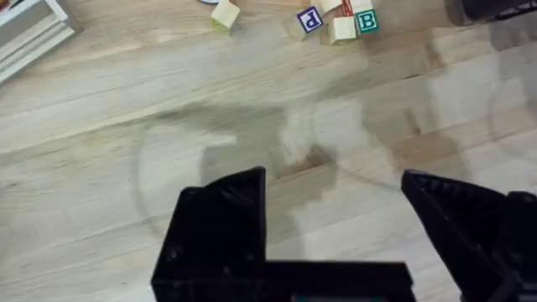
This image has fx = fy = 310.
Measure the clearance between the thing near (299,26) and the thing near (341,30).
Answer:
1.4 centimeters
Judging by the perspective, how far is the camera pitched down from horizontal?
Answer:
83 deg
